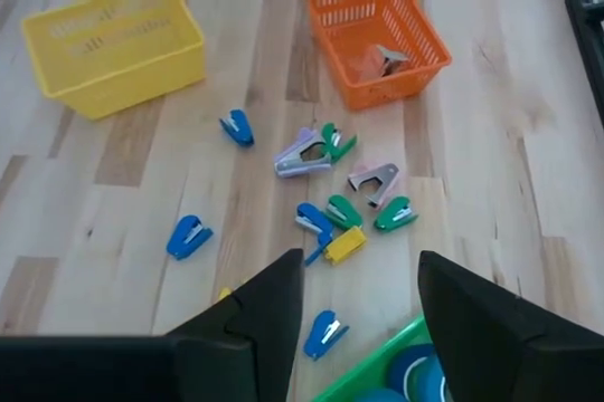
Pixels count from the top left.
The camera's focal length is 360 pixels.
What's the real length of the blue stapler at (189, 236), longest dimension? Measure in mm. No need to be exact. 37
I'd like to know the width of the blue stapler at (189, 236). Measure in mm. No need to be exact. 26
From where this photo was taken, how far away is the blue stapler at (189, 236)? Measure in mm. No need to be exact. 321
